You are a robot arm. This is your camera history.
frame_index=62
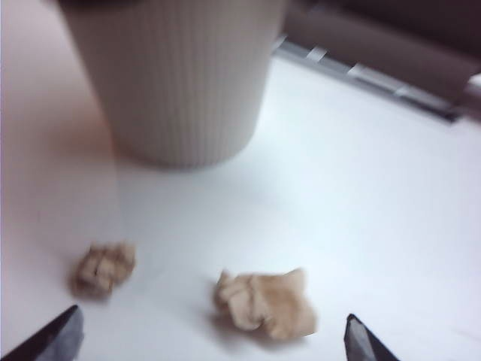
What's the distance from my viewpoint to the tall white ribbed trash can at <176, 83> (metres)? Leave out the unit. 0.285
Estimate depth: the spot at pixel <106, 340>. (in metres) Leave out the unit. 0.281
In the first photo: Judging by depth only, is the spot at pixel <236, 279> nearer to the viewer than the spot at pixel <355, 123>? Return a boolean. true
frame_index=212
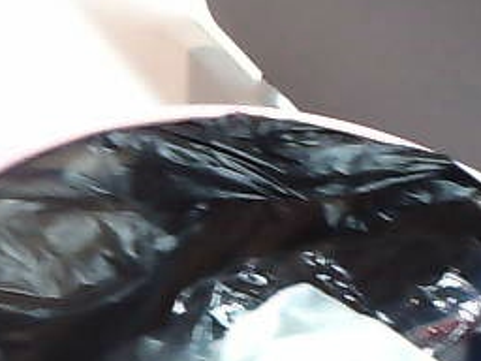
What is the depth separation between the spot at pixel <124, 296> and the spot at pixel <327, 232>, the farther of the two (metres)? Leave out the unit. 0.047
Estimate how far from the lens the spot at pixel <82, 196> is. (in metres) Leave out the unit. 0.216
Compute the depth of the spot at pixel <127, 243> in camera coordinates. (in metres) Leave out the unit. 0.215
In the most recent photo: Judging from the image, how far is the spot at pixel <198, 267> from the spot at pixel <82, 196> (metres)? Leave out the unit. 0.038
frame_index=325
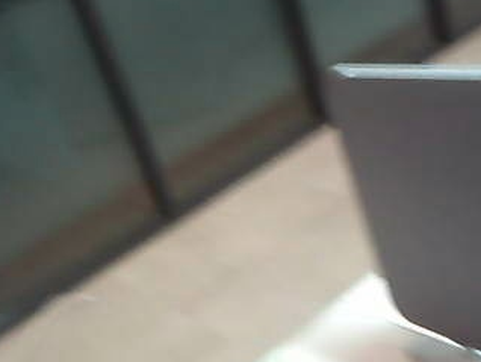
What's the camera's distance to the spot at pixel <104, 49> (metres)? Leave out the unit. 2.909
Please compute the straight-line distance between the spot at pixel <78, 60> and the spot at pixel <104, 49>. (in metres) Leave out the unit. 0.127
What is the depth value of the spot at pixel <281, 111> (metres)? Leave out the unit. 3.558
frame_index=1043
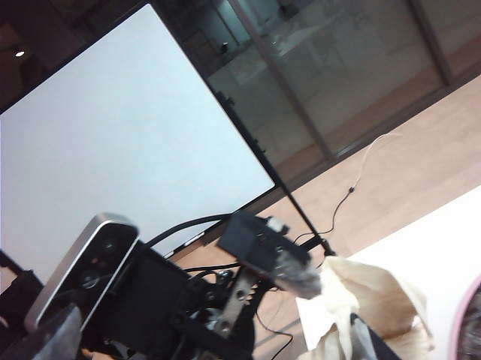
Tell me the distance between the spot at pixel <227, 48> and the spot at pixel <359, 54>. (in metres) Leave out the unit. 1.002
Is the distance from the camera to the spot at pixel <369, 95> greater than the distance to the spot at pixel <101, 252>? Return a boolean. true
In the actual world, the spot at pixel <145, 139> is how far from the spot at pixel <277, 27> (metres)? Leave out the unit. 1.685
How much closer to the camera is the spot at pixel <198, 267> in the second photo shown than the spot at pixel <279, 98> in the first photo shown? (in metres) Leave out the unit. 0.260
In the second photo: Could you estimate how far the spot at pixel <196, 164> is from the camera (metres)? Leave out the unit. 0.236
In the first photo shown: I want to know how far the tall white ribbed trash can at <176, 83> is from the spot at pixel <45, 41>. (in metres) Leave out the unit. 0.364
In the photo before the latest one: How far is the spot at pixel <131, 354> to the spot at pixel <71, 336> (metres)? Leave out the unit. 0.332
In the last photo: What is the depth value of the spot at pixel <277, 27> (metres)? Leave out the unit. 2.505
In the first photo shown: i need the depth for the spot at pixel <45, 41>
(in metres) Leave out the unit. 0.520
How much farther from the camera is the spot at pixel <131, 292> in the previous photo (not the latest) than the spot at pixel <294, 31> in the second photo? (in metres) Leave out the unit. 2.029
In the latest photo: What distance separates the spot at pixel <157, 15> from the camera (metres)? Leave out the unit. 1.140
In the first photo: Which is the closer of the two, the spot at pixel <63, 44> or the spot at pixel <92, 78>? spot at pixel <92, 78>
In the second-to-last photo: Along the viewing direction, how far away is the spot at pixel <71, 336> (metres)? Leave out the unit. 2.523
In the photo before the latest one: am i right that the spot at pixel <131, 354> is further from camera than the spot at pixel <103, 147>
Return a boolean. false
